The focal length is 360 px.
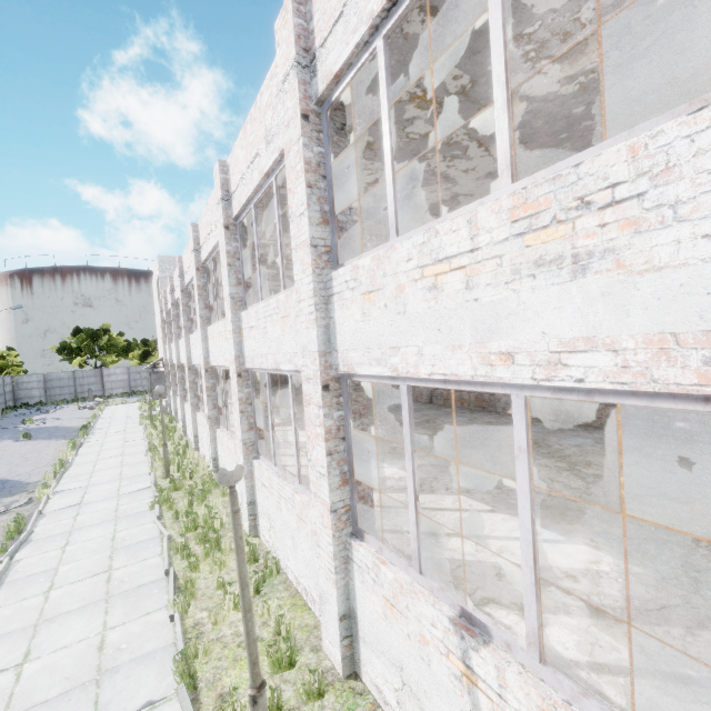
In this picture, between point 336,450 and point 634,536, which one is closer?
point 336,450

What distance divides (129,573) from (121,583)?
0.32 m

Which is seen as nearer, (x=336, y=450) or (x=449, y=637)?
(x=449, y=637)

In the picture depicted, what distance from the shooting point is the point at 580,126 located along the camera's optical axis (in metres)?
6.10

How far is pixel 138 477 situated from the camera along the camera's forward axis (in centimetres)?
1359

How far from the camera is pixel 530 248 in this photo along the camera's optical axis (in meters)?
2.32

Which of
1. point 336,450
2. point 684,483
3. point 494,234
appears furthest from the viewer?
point 684,483

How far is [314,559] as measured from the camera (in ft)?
19.0

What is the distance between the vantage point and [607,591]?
4371 millimetres

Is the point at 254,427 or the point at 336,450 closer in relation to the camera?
the point at 336,450

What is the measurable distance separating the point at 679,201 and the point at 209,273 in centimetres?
1278

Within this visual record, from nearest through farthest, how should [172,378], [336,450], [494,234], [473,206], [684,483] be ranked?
[494,234] → [473,206] → [336,450] → [684,483] → [172,378]

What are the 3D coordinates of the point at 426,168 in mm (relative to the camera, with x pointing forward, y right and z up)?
(7203, 1429, 3793)

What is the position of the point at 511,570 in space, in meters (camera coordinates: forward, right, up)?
(4.89, 2.15, -2.96)

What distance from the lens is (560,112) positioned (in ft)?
18.6

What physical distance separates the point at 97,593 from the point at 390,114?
31.0 feet

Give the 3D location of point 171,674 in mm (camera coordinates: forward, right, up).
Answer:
(4992, -2582, -4485)

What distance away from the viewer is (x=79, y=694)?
4812mm

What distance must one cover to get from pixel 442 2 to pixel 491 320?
355cm

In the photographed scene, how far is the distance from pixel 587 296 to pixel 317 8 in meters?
4.89

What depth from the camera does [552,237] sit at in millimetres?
2191

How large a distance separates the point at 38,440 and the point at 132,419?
5.84 meters

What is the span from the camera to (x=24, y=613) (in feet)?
21.3
